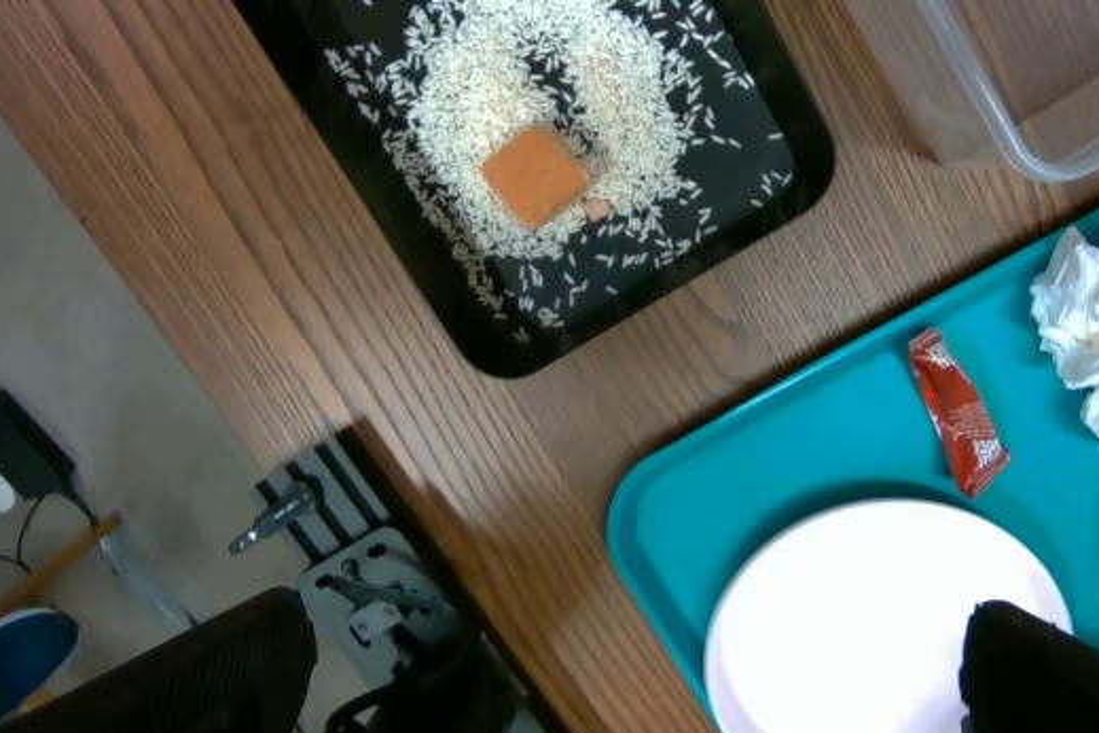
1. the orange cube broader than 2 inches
Nope
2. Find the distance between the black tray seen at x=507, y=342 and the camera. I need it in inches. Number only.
13.8
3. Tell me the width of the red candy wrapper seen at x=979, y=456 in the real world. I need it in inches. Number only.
1.0
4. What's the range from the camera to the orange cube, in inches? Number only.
12.0
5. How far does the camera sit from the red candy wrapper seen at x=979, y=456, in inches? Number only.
13.1
